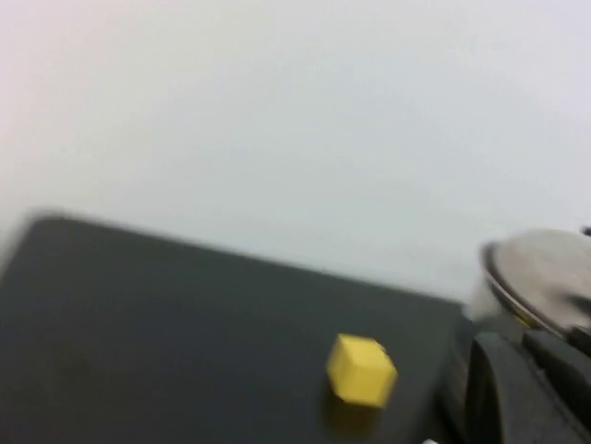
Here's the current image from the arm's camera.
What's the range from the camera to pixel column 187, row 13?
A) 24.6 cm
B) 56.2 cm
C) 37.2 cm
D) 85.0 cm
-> B
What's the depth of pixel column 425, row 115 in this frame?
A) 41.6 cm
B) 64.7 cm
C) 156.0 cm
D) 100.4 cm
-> B
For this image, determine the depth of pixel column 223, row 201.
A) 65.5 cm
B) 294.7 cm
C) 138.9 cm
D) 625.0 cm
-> A
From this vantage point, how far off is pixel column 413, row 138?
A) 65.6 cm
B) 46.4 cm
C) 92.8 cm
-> A
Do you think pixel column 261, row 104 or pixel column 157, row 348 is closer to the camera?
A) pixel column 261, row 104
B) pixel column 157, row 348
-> B
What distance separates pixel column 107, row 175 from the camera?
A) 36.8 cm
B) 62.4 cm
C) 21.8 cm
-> B
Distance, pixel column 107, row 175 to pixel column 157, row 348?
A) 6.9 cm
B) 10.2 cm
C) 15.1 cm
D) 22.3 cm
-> D
